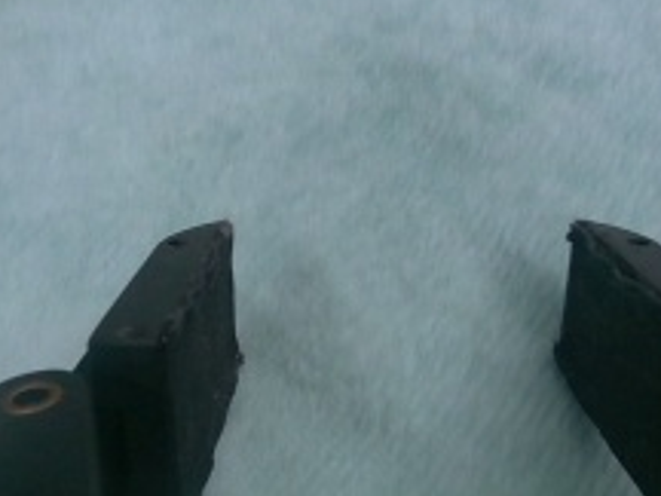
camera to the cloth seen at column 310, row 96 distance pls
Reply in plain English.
Measured from the camera, the cloth seen at column 310, row 96 is 5.4 in away.
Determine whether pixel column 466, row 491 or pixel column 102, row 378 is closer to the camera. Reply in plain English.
Of pixel column 102, row 378 and pixel column 466, row 491, the one nearer the lens is pixel column 102, row 378.
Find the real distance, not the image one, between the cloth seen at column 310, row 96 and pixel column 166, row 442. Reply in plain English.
The distance of the cloth seen at column 310, row 96 from pixel column 166, row 442 is about 3.4 in.
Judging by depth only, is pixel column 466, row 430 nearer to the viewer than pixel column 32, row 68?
yes
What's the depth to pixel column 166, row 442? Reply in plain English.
Seen from the camera, pixel column 166, row 442 lies at a depth of 2.7 in.
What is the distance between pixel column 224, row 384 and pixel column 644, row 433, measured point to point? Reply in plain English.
Pixel column 224, row 384 and pixel column 644, row 433 are 2.0 in apart.
